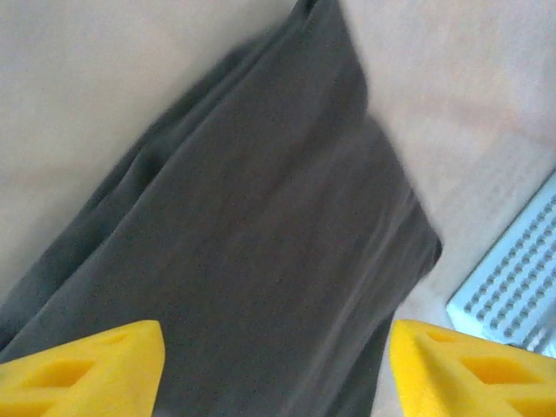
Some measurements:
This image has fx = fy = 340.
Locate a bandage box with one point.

I'd need a view that shows the bandage box, and this one doesn't.

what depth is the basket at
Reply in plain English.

The image puts the basket at a depth of 40.3 cm.

